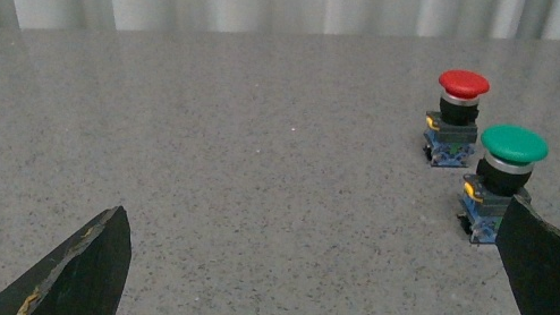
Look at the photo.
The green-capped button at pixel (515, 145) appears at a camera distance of 27.5cm.
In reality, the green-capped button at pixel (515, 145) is 3.7cm wide.
